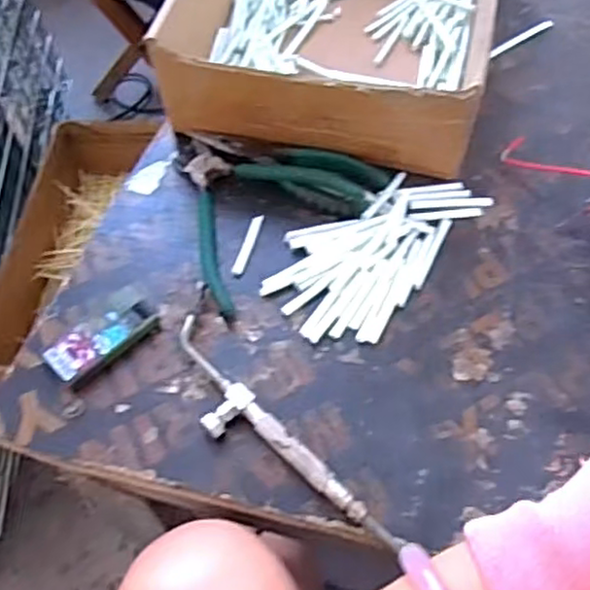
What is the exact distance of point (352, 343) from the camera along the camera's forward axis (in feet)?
1.438

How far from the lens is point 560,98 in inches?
21.91

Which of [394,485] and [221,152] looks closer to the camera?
[394,485]

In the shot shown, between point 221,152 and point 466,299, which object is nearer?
point 466,299

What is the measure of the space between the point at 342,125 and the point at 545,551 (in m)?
0.327

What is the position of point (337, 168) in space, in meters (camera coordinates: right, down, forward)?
(0.032, -0.095, 0.497)

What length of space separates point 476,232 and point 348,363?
0.459 ft

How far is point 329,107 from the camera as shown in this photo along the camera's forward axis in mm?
467

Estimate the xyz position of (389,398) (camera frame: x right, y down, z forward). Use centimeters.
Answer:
(5.8, 6.2, 41.9)

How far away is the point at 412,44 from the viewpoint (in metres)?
0.584

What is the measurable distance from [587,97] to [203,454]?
43.2cm

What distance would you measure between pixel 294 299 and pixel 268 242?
0.051m

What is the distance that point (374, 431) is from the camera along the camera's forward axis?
16.06 inches

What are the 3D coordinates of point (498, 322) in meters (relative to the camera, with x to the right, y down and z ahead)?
(0.135, 0.018, 0.443)

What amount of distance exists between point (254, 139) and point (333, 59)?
123 millimetres

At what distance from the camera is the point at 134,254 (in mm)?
481

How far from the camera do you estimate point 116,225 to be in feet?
1.625

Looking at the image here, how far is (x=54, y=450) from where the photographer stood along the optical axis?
41.7 cm

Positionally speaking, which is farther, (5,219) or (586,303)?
(5,219)

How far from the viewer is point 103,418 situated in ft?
1.384

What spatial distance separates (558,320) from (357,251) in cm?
14.3

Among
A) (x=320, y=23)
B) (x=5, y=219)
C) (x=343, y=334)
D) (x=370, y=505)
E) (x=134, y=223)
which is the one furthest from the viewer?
(x=5, y=219)

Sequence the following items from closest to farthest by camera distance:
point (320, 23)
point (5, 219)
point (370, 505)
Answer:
point (370, 505), point (320, 23), point (5, 219)
